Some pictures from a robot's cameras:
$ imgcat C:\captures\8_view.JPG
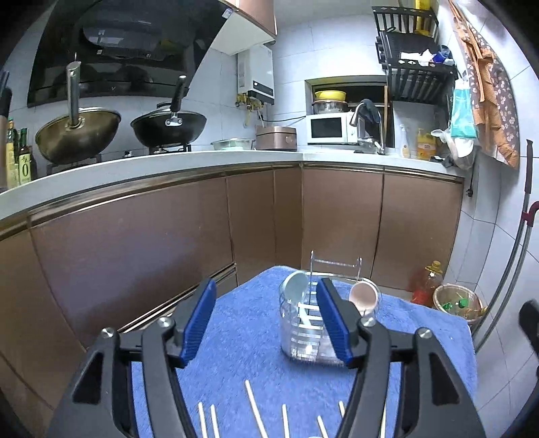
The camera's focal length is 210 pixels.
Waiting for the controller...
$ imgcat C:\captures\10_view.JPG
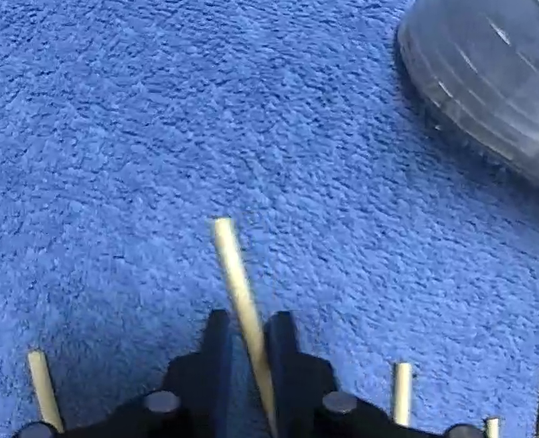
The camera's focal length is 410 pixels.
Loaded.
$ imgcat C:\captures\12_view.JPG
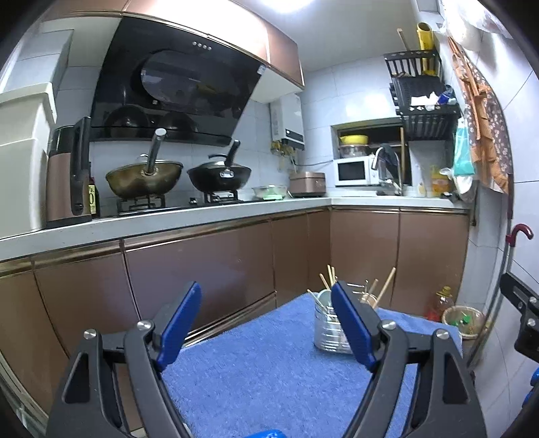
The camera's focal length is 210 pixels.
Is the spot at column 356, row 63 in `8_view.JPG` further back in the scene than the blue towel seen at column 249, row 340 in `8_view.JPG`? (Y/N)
Y
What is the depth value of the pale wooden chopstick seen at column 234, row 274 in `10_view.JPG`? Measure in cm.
~14.4 cm
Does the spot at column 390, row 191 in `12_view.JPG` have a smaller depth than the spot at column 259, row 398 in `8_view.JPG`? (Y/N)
N
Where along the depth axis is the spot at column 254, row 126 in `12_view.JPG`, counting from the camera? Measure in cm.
~153.4 cm
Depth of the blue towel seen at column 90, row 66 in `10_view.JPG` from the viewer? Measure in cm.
~14.9 cm
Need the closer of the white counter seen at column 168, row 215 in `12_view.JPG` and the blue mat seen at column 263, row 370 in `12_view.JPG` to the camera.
the blue mat
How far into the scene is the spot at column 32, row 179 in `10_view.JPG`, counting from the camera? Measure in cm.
~13.6 cm
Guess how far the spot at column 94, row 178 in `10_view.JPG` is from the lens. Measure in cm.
~14.1 cm
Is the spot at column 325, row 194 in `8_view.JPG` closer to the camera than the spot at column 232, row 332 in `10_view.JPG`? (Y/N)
N
